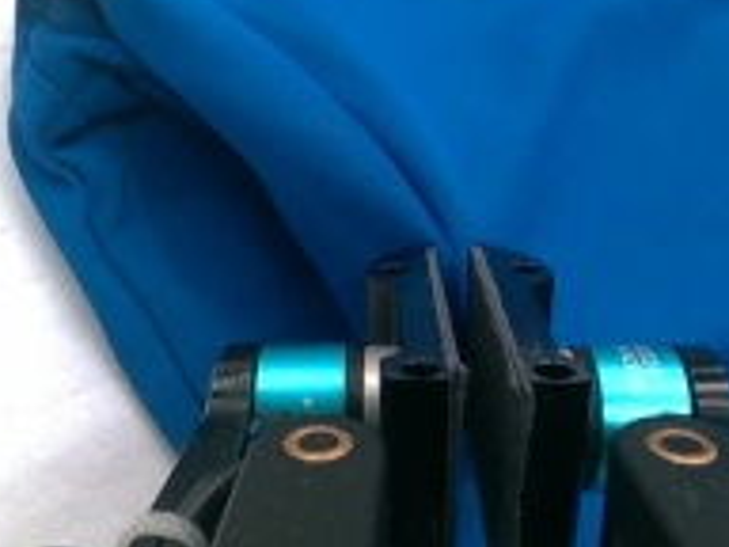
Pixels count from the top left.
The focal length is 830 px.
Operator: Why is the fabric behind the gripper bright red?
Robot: The fabric isn't red; it is blue.
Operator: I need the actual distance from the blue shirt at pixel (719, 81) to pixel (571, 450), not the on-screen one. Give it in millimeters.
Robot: 113
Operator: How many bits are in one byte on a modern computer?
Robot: Eight bits
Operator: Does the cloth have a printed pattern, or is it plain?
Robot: The cloth is plain, with no printed pattern, just some folds and creases.
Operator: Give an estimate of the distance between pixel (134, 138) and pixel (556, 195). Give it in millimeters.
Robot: 67
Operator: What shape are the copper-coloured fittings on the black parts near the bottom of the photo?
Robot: They are round rings, like small washers with a hole in the middle.
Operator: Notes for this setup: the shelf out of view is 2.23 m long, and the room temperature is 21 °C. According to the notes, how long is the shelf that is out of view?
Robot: The notes say the shelf is 2.23 m long.
